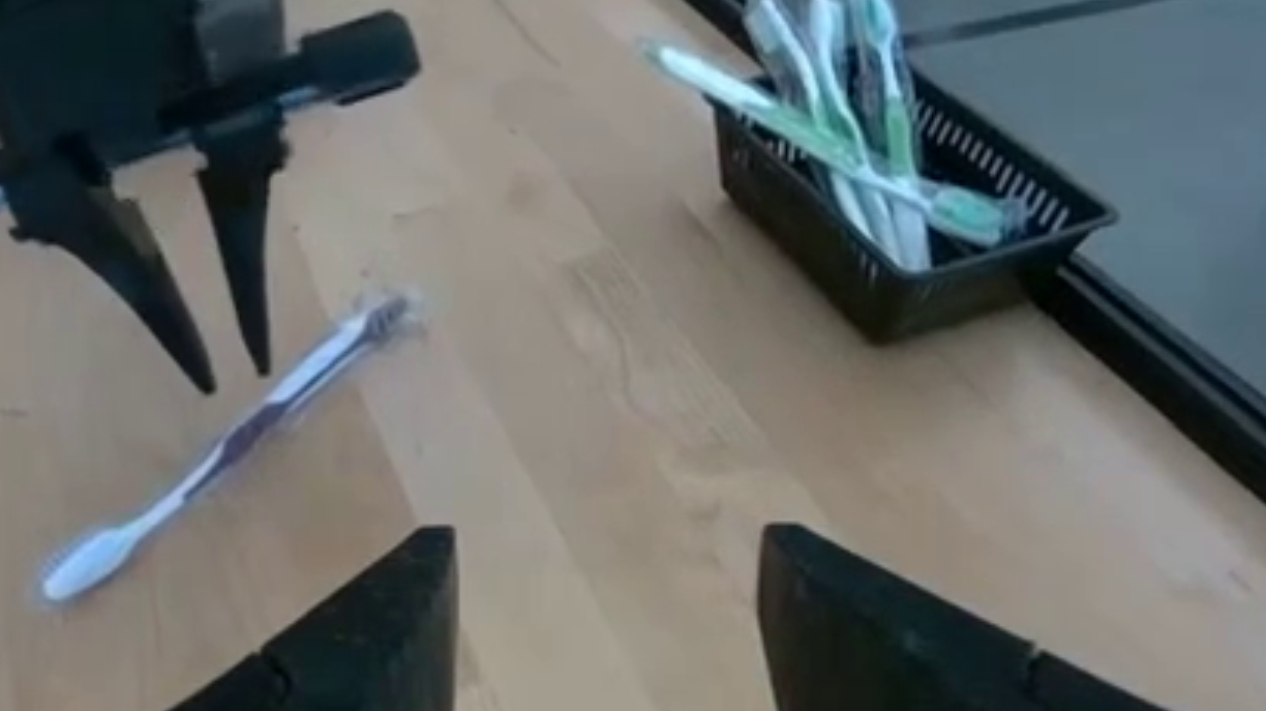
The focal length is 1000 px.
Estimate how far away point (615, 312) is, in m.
0.444
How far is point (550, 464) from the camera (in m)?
0.382
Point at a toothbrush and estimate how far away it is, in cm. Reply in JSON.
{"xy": [85, 563], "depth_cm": 34.2}
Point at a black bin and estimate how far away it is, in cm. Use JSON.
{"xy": [892, 299], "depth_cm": 40.5}
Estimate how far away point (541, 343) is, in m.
0.429
